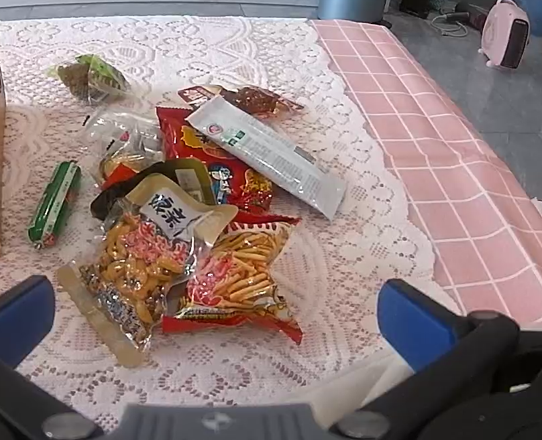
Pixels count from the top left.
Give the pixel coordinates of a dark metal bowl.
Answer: This image doesn't seem to have a dark metal bowl in it.
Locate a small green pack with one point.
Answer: (92, 77)
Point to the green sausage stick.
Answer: (55, 204)
